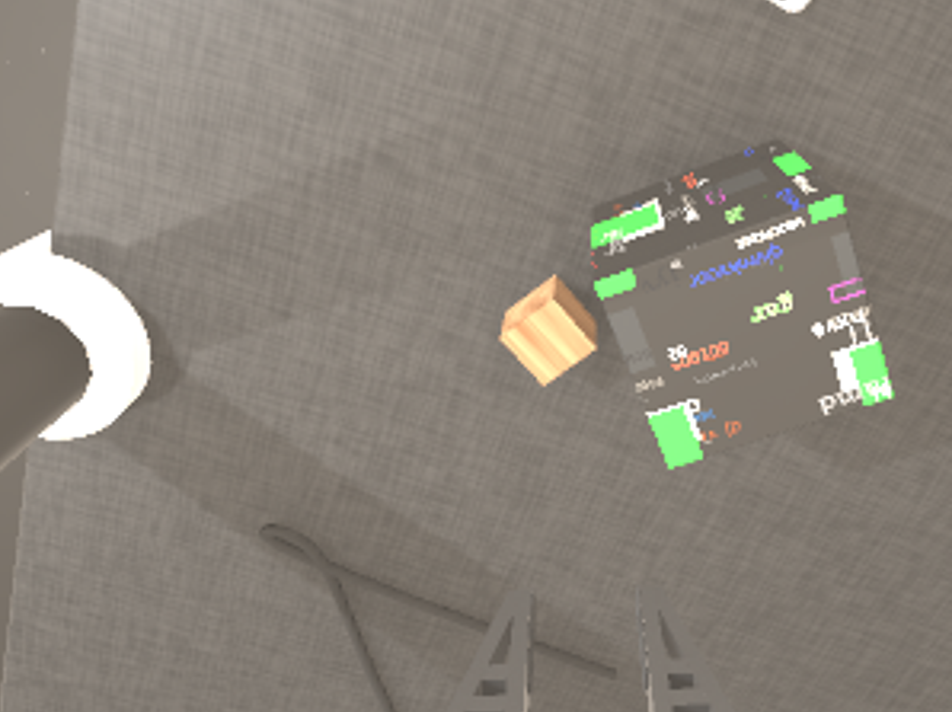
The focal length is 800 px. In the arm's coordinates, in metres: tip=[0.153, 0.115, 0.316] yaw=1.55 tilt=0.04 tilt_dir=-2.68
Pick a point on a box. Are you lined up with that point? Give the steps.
Box: at (739, 301)
Spot straight below the gripper: (586, 250)
Offset right in the image ≈ 0.054 m
Offset up in the image ≈ 0.013 m (measured parallel to the ground, though from here the point appears below the landing spot)
Image right, in the arm's axes = (cos(yaw), sin(yaw)) = (cos(1.55), sin(1.55)) = (0.021, 1.000)
Image up, in the arm's axes = (-sin(yaw), cos(yaw)) = (-1.000, 0.021)
Move = offset right * image right + offset up * image up = 0.054 * (0.021, 1.000) + 0.013 * (-1.000, 0.021) = (-0.012, 0.054) m
Goal = tip + move = (0.153, 0.115) + (-0.012, 0.054) = (0.141, 0.169) m
Length of the move = sqrt((-0.012)^2 + 0.054^2) = 0.055 m
Lined up (within 0.02 m)? 0.055 >= 0.02, so no
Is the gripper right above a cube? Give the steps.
Cube: at (551, 330)
Spot straight below the gripper: (586, 250)
Offset right in the image ≈ -0.015 m
Offset up in the image ≈ -0.027 m
Image right, in the arm's axes = (cos(yaw), sin(yaw)) = (cos(1.55), sin(1.55)) = (0.021, 1.000)
Image up, in the arm's axes = (-sin(yaw), cos(yaw)) = (-1.000, 0.021)
Move = offset right * image right + offset up * image up = -0.015 * (0.021, 1.000) + (-0.027) * (-1.000, 0.021) = (0.027, -0.016) m
Goal = tip + move = (0.153, 0.115) + (0.027, -0.016) = (0.180, 0.099) m
Length of the move = sqrt(0.027^2 + (-0.016)^2) = 0.031 m
Lined up (within 0.02 m)? 0.031 >= 0.02, so no
